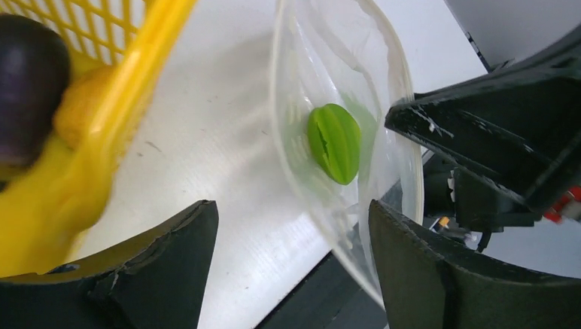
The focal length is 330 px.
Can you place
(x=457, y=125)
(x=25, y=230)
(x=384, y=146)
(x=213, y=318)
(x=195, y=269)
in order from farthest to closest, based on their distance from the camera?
(x=213, y=318) > (x=25, y=230) > (x=384, y=146) > (x=457, y=125) > (x=195, y=269)

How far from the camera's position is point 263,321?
1.269 feet

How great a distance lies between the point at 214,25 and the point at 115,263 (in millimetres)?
370

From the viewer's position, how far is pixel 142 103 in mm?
143

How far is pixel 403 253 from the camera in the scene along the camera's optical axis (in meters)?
0.101

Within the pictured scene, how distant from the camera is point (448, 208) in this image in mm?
414

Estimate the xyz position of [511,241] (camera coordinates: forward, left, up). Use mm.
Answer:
(536, -371, -129)

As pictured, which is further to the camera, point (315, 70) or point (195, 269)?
point (315, 70)

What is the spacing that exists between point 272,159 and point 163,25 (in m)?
0.270

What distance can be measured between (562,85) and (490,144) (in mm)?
38

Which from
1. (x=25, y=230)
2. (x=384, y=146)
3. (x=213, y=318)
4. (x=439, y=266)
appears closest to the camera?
(x=439, y=266)

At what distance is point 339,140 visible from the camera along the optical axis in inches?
15.52

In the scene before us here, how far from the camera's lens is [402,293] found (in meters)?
0.102

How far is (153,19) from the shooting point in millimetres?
135

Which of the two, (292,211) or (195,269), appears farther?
(292,211)

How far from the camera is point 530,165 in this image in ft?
0.520

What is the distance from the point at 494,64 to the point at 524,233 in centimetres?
30.5

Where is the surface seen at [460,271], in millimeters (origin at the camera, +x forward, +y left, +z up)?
(68, -36, -23)

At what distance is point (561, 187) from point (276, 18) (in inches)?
14.02

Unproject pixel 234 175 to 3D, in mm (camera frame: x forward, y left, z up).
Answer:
(383, 66, -13)

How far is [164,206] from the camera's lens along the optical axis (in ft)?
1.171

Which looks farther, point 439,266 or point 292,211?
point 292,211

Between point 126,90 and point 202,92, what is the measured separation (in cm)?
26.0
